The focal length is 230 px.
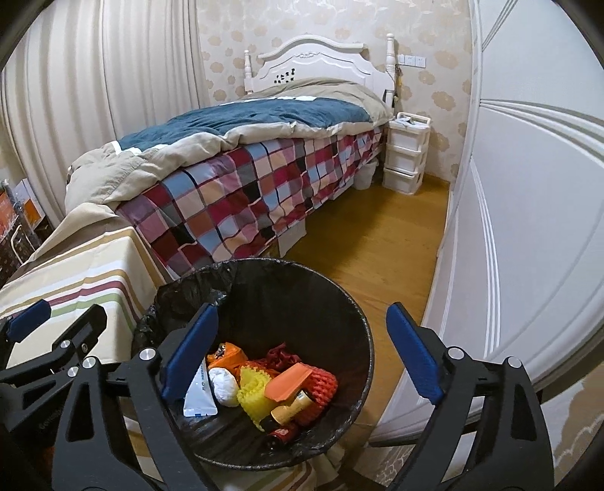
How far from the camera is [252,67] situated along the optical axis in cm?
193.9

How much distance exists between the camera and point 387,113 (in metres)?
1.360

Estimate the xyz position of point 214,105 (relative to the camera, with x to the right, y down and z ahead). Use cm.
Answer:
(-96.5, -151.0, 208.9)

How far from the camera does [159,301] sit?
0.806ft

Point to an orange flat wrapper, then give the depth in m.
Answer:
(289, 385), 0.225 m

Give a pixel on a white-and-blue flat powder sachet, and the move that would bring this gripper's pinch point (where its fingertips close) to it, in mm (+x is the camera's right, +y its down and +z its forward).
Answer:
(200, 393), offset (-122, 140, 85)

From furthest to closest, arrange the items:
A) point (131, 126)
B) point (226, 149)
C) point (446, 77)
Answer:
point (131, 126) → point (446, 77) → point (226, 149)

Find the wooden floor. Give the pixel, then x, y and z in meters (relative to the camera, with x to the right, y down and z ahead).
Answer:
(381,242), at (0.422, -0.007, 1.200)

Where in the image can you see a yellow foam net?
(255, 393)

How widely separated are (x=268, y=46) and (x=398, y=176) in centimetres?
184.2

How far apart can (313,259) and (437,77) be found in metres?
1.642

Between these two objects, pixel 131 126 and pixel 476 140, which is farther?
pixel 131 126

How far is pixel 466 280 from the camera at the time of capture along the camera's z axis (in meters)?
0.407

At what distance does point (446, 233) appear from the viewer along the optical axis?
100.3cm

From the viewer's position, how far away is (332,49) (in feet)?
4.744

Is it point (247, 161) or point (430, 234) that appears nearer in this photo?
point (247, 161)

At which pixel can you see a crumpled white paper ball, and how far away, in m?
(224, 386), 0.232 m

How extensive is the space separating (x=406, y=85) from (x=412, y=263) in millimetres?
1400

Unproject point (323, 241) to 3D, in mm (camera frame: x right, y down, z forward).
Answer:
(107, -11, 1224)

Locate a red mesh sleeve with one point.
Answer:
(323, 383)

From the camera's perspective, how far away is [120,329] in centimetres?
16.0

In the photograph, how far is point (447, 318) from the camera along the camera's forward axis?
448 mm

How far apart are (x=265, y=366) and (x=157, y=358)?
0.262 metres
